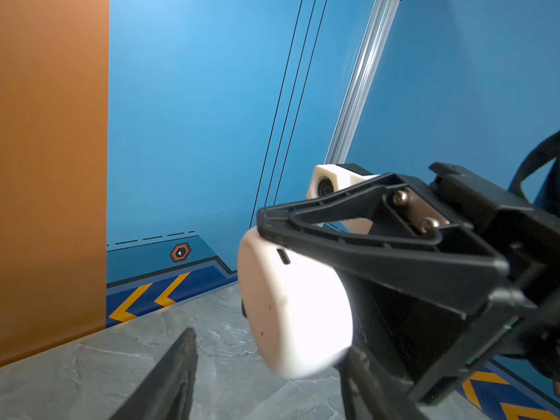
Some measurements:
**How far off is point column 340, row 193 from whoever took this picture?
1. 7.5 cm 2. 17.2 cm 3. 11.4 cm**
3

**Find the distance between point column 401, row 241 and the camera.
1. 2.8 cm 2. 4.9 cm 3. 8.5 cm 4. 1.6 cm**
3

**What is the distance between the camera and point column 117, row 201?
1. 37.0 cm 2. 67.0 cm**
1

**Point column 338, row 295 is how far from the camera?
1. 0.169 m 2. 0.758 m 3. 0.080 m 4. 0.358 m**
3

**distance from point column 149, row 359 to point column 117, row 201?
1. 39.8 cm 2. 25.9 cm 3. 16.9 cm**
2

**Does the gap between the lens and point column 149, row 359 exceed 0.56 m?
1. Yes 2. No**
2

